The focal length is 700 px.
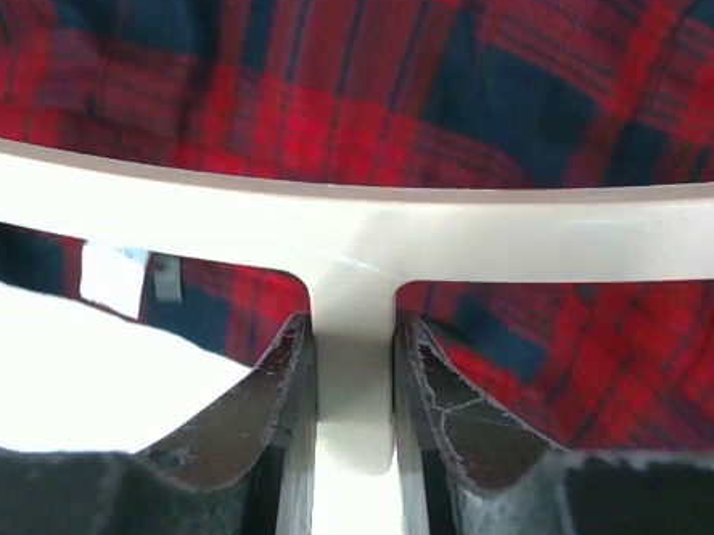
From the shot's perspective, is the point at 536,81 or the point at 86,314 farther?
the point at 86,314

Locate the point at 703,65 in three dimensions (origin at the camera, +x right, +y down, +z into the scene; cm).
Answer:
(11.0, -6.4, 21.7)

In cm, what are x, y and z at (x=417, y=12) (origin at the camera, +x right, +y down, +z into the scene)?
(2.2, -9.2, 24.6)

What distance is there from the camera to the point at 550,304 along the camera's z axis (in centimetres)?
23.9

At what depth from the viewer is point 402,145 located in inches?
10.11

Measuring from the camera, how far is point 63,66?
0.25 metres

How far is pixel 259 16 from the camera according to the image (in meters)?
0.26

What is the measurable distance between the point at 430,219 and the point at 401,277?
13 mm

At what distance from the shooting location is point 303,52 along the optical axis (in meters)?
0.26

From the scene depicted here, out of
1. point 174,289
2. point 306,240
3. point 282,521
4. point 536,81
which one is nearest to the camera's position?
point 282,521

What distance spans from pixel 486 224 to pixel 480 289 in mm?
148

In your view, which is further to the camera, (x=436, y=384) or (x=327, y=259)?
(x=327, y=259)

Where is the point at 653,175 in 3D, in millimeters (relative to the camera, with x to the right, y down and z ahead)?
(92, -29, 214)

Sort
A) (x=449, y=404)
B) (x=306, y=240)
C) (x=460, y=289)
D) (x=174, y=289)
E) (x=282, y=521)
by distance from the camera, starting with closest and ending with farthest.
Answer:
(x=282, y=521) < (x=449, y=404) < (x=306, y=240) < (x=460, y=289) < (x=174, y=289)

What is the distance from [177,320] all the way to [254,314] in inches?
1.40

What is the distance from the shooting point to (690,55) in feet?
0.71

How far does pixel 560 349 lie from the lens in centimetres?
23.8

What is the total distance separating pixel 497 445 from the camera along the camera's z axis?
7.9 centimetres

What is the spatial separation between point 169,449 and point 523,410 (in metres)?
0.21

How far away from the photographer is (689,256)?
0.365 ft

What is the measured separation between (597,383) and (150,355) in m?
0.19

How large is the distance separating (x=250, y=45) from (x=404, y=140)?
69mm

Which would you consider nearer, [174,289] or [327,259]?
[327,259]
